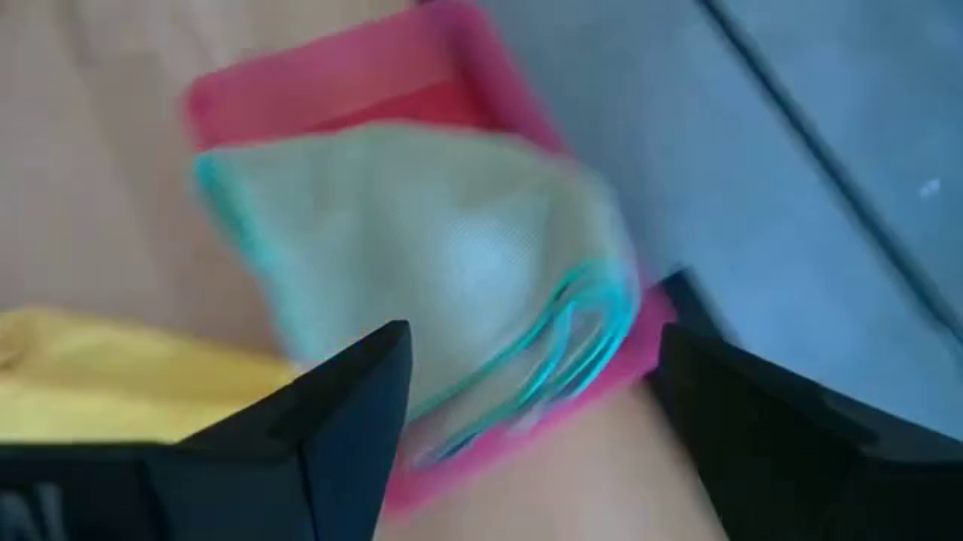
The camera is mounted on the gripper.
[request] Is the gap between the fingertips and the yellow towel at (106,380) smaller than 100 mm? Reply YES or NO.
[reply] NO
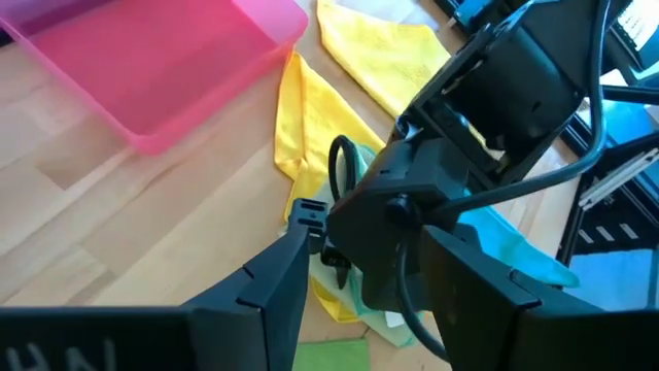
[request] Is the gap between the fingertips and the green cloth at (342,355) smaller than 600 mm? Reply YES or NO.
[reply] YES
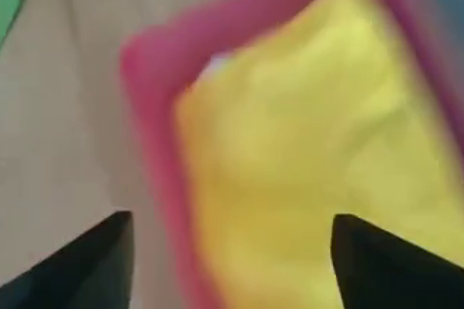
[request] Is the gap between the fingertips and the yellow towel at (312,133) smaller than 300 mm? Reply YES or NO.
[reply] YES
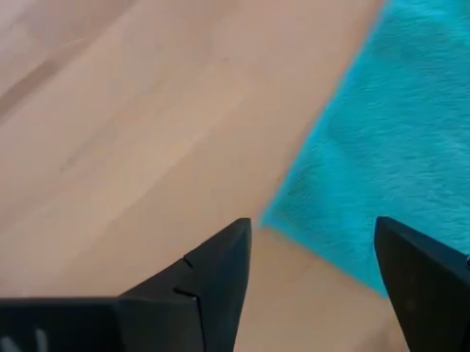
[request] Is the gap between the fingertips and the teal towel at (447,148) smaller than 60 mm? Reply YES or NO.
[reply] NO
